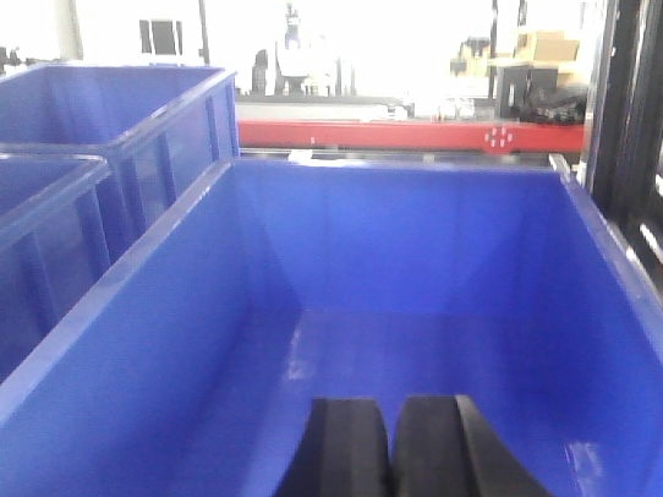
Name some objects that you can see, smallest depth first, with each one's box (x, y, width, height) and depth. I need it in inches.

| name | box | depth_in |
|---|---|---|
| blue plastic bin | [0, 155, 116, 226] | 20.9 |
| blue plastic bin | [0, 65, 239, 196] | 28.4 |

